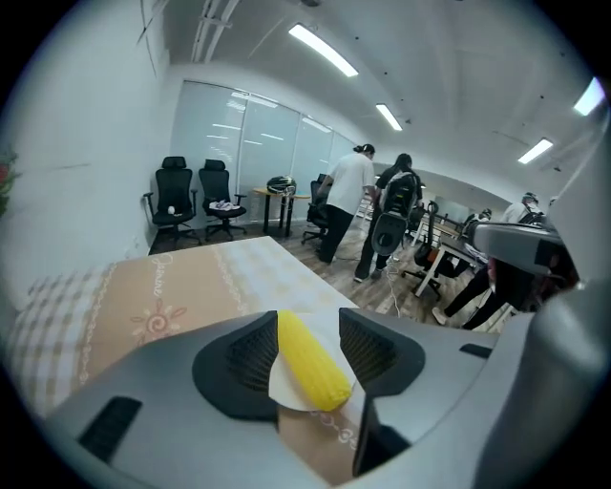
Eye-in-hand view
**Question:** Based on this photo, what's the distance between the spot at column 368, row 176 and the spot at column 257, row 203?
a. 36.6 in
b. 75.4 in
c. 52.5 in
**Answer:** b.

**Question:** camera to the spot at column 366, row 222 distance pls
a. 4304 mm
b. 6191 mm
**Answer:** a.

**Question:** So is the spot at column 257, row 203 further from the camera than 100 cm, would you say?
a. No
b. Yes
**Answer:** b.

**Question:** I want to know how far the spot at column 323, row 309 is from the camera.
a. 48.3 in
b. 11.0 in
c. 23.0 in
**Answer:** b.

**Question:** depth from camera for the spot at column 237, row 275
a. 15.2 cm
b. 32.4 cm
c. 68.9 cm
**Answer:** b.

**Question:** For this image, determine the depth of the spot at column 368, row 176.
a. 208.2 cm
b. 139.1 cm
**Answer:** b.

